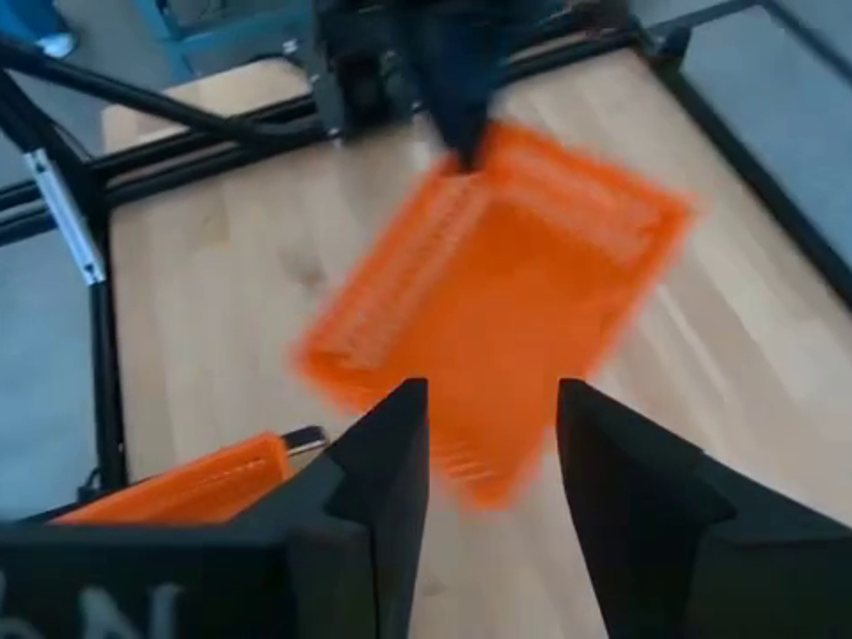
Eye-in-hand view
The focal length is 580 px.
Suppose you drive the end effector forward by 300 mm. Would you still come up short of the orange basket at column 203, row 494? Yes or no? no
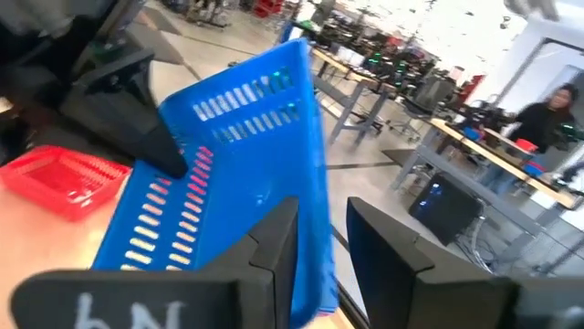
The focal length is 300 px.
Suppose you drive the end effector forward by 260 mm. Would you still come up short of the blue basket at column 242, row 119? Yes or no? no
